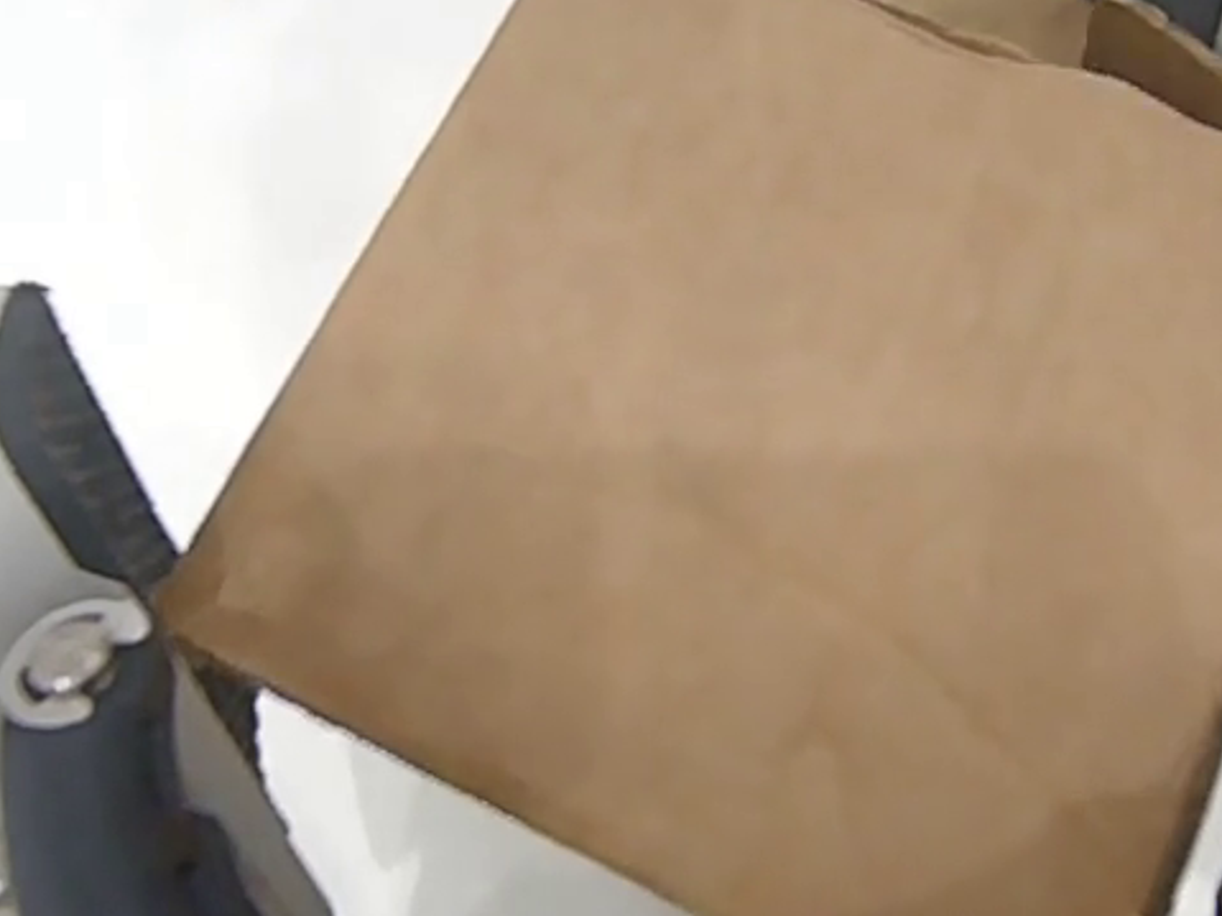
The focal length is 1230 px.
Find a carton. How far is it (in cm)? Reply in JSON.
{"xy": [843, 442], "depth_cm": 9.8}
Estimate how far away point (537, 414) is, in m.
0.101
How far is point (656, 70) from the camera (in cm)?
11.4
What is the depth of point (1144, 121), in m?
0.109
